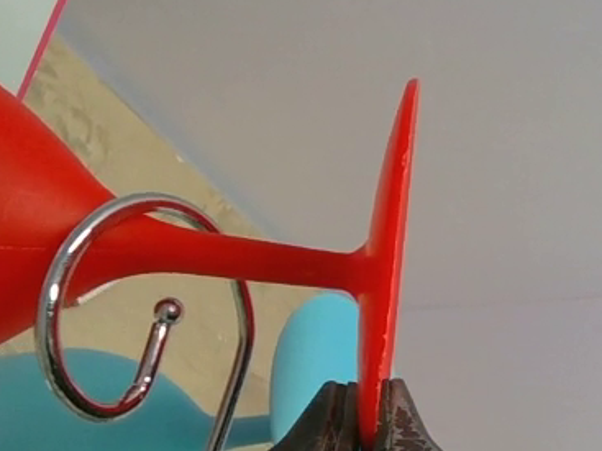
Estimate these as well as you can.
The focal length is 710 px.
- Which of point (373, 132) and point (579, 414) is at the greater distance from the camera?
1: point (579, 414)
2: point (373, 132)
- 1: point (579, 414)
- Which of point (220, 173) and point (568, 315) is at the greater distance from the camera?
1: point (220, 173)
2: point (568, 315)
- 2: point (568, 315)
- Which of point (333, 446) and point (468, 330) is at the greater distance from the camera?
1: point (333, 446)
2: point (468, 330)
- 2: point (468, 330)
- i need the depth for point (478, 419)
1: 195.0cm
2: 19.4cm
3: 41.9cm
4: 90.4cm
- 4: 90.4cm
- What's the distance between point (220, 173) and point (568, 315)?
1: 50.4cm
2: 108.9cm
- 1: 50.4cm
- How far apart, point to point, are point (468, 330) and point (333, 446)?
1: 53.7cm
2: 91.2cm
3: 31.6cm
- 2: 91.2cm
